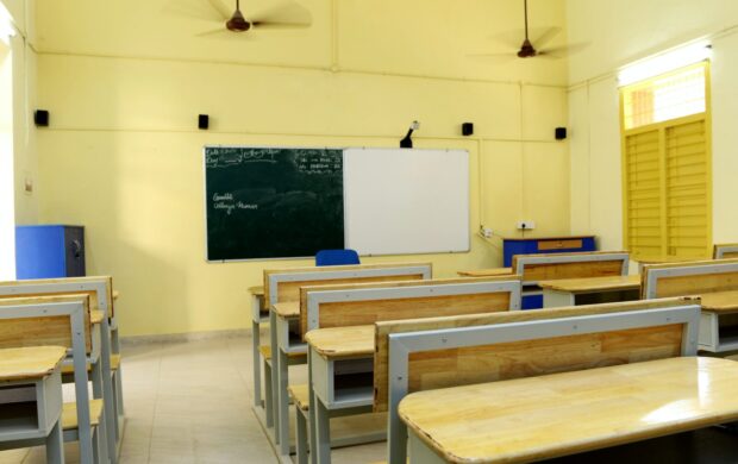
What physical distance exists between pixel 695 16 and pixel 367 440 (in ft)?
17.6

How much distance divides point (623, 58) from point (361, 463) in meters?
5.61

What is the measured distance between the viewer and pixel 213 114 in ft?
18.6

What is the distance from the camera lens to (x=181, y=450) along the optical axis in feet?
9.32

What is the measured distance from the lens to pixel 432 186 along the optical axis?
6402mm

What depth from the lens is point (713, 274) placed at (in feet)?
9.11

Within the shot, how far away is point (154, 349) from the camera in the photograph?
5.26 meters

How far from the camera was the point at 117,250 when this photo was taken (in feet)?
17.7

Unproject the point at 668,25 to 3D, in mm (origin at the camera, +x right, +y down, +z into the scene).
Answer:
(3156, -2177, 5633)

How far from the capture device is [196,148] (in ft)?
18.4

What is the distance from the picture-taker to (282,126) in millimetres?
5867

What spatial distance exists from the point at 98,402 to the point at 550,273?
295cm

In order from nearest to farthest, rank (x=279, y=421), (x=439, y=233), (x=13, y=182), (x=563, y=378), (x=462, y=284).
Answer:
(x=563, y=378)
(x=462, y=284)
(x=279, y=421)
(x=13, y=182)
(x=439, y=233)

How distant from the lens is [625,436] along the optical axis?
2.99 feet

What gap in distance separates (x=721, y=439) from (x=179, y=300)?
5085 mm

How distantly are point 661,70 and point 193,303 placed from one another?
5.57 metres

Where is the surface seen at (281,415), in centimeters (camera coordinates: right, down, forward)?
(-45, 94, 272)

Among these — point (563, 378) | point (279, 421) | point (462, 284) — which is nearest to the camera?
point (563, 378)

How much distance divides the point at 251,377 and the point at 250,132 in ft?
8.96

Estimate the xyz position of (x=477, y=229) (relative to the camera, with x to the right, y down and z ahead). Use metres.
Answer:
(1.35, -0.04, 6.61)

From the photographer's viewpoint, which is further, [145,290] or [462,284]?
[145,290]

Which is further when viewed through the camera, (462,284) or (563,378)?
(462,284)
